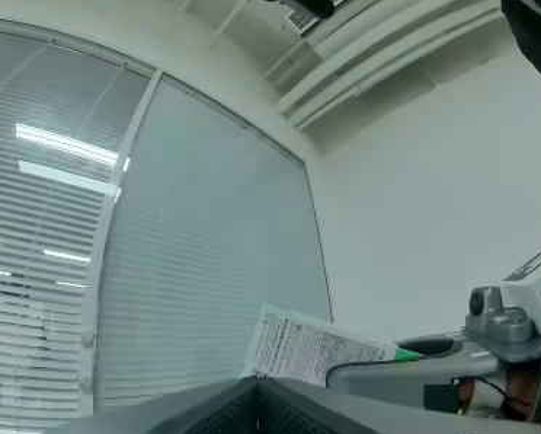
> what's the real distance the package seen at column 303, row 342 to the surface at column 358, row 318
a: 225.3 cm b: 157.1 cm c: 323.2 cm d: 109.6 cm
d
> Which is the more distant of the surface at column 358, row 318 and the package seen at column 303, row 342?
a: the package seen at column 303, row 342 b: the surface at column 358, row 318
b
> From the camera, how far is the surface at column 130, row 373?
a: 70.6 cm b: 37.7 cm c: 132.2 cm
b
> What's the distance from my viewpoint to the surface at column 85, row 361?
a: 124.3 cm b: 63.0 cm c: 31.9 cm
c
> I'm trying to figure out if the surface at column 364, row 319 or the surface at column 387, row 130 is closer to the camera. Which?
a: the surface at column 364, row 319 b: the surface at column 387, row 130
a
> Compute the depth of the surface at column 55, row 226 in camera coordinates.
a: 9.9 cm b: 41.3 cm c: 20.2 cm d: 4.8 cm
b
